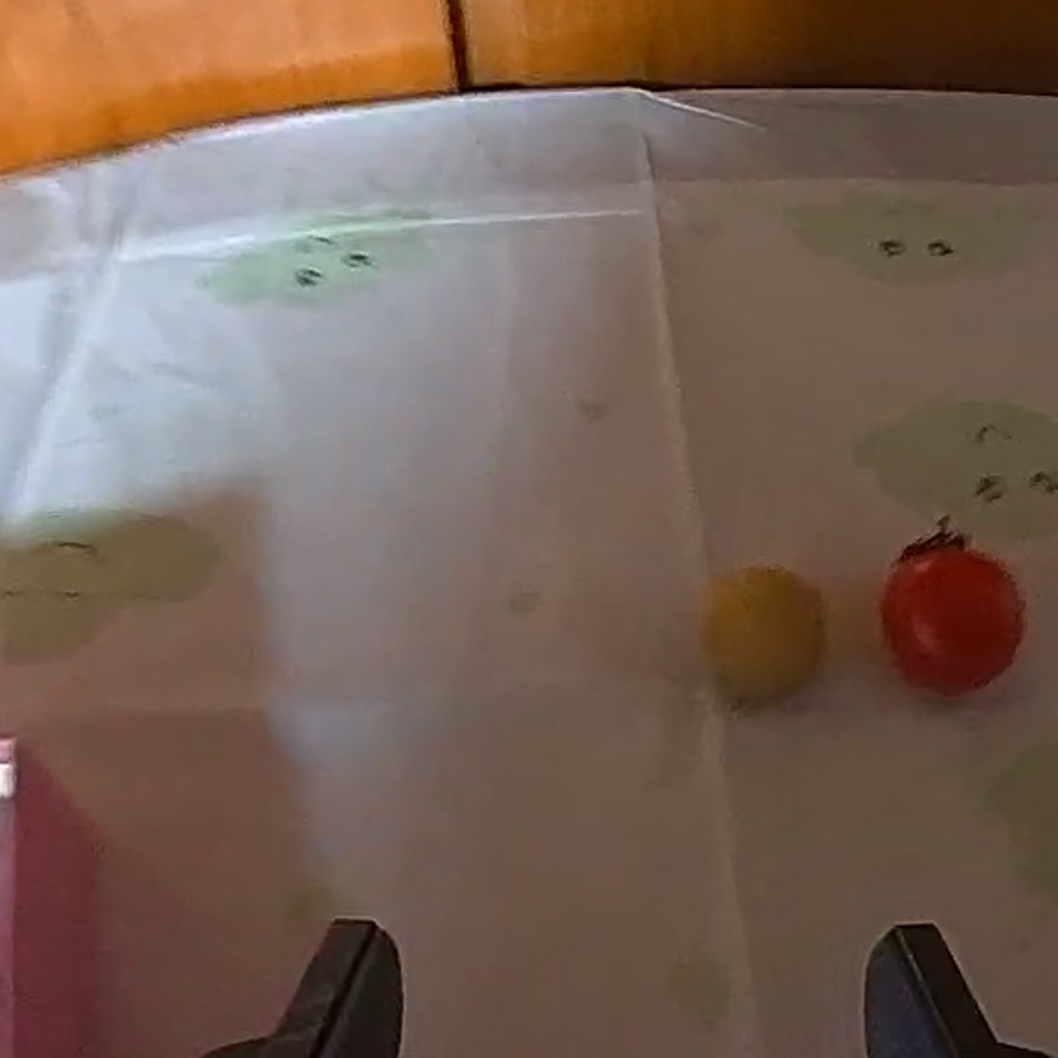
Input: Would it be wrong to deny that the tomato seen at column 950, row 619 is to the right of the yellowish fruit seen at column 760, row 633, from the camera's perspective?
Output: Yes
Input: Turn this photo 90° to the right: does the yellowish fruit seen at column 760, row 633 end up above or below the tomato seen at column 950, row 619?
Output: Above
